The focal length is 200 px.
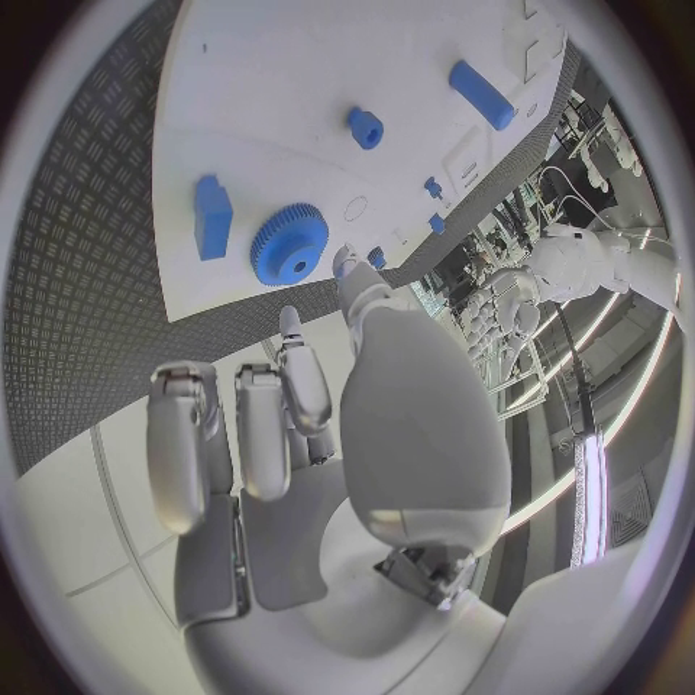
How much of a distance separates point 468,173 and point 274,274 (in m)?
0.26

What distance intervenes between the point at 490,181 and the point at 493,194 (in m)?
0.12

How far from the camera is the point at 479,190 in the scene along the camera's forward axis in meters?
0.28

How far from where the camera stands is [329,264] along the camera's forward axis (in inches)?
8.46

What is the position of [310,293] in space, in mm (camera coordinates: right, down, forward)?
(-39, -58, 256)

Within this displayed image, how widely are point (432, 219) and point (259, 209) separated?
276 mm

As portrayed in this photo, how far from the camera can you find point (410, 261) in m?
0.42

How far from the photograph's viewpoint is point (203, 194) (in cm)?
6.3

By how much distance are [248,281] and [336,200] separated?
0.292ft

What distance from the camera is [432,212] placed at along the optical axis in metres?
0.25

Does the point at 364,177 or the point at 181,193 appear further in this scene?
the point at 364,177

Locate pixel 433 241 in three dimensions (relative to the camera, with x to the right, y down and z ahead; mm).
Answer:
(217, -196, 394)

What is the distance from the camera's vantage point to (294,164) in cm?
9.0

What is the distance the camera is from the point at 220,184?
2.85 inches

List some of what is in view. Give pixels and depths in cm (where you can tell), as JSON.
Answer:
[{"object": "blue bar", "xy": [479, 94]}, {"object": "gear", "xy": [290, 241], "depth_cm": 12.1}, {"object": "round blue knob", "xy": [364, 129], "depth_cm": 6.7}]

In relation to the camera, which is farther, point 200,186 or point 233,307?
point 233,307

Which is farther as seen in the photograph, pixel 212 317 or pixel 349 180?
pixel 212 317

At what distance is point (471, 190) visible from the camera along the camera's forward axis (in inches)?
9.97
